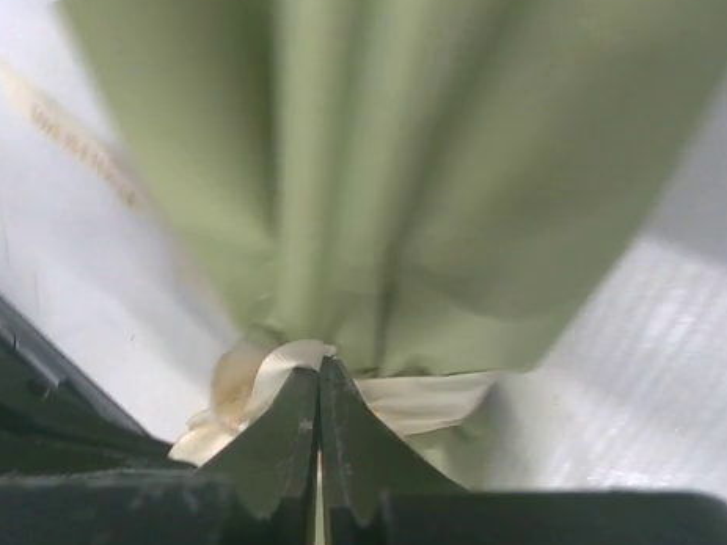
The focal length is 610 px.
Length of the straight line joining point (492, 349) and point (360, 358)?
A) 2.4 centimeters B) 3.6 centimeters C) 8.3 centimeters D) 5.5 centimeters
B) 3.6 centimeters
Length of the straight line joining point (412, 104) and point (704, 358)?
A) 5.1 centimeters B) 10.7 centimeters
B) 10.7 centimeters
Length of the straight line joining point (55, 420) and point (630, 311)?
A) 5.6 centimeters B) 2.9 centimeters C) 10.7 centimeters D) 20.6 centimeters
D) 20.6 centimeters
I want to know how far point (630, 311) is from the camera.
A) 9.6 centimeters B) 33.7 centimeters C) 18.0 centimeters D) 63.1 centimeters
C) 18.0 centimeters
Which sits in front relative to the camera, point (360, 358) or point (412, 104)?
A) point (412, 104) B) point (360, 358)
A) point (412, 104)
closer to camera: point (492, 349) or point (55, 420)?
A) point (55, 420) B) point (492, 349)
B) point (492, 349)
